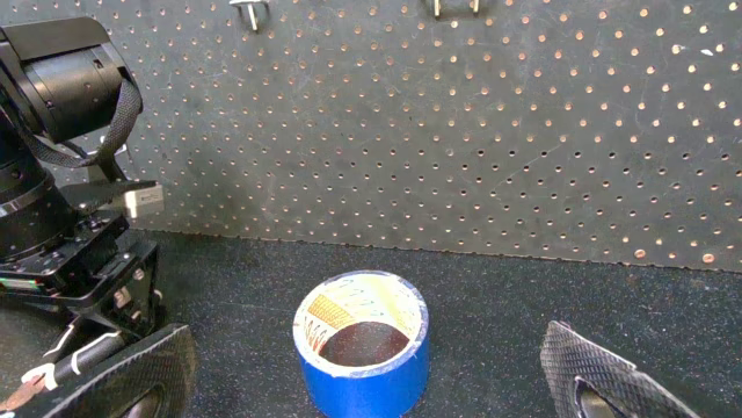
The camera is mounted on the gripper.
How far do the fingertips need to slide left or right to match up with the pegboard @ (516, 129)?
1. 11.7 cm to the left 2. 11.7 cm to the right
2. 11.7 cm to the right
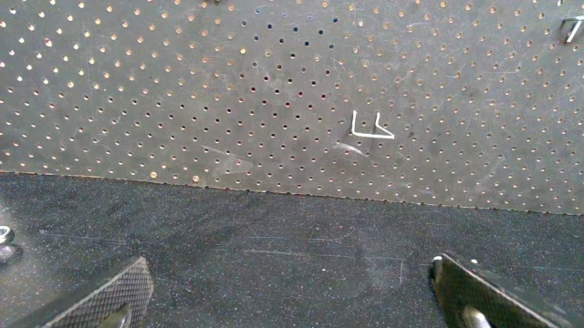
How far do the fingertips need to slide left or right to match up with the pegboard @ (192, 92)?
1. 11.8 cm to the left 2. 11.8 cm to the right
1. 11.8 cm to the left
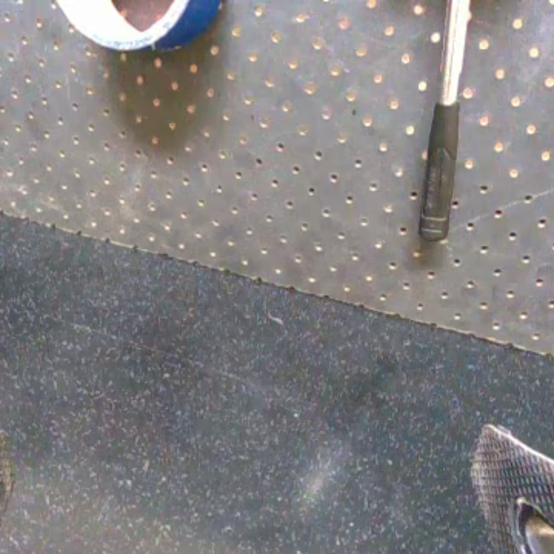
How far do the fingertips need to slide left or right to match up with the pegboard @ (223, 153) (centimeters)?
1.9 cm to the left
